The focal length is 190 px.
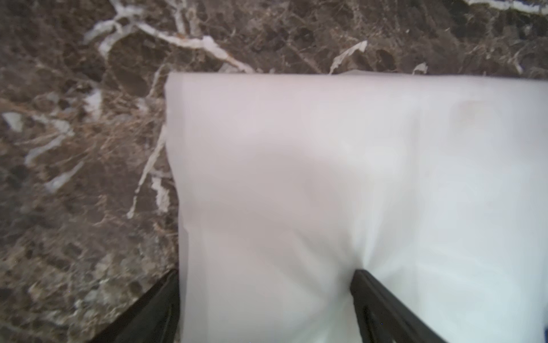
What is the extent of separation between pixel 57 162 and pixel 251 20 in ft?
0.422

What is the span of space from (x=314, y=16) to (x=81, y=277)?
19.6 cm

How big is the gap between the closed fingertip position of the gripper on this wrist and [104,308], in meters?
0.098

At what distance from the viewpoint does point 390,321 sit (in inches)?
2.68

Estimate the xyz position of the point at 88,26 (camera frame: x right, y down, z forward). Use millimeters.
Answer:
(-94, -70, 100)

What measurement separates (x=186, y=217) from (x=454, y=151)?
151 mm

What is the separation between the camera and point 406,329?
2.40 inches

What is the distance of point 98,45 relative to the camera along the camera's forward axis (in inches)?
3.97

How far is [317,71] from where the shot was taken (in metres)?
0.119

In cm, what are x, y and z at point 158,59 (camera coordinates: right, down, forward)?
(-6.1, -5.7, 10.5)

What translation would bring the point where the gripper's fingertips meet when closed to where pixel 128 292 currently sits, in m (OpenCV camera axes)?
(-0.081, 0.015, 0.015)

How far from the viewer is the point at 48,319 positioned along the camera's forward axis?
0.105 metres

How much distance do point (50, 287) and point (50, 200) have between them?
4.5 cm

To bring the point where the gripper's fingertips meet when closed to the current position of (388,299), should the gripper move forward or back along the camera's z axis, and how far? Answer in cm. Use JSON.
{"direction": "back", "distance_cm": 2.3}

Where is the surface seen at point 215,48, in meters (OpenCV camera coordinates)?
(-0.031, -0.065, 0.109)

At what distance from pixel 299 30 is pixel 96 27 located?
4.34 inches

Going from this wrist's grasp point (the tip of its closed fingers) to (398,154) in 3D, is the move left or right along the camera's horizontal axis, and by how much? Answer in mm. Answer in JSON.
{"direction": "right", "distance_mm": 68}

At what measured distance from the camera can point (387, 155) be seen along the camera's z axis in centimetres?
10.1

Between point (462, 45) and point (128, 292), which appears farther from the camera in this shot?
point (462, 45)

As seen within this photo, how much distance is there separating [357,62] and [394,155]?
62 millimetres

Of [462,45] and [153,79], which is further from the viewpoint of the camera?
[462,45]

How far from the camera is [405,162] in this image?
0.100m

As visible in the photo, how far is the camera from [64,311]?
0.106m

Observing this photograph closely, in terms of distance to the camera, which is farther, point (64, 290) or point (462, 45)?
point (462, 45)

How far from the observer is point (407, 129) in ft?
0.351
